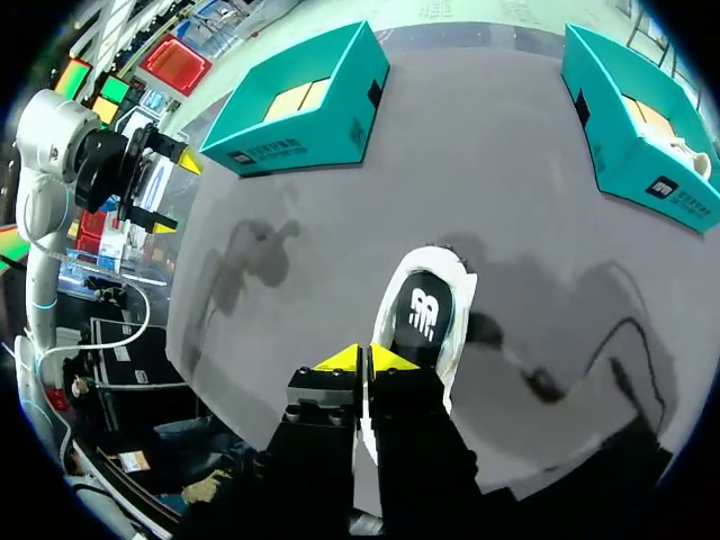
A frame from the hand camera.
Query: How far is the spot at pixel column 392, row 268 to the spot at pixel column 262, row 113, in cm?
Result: 58.6 cm
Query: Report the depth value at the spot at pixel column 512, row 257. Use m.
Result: 0.264 m
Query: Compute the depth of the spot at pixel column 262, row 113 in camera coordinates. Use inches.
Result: 21.5 in
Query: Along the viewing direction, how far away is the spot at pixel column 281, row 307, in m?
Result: 0.392 m
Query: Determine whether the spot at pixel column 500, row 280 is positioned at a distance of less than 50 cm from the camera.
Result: yes
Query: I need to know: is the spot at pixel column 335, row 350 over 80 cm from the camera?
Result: no
